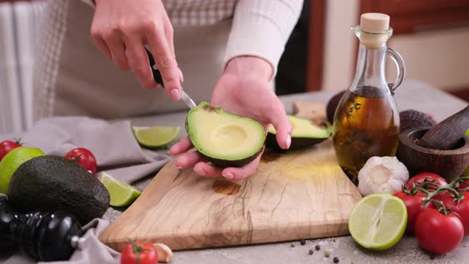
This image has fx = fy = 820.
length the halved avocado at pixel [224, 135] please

9.3 centimetres.

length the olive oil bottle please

19.5 centimetres.

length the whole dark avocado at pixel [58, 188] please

10.2 centimetres.

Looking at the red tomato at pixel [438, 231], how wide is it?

4.3 centimetres.

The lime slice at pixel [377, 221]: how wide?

5.7 centimetres.

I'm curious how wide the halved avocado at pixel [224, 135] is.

6.0 centimetres.

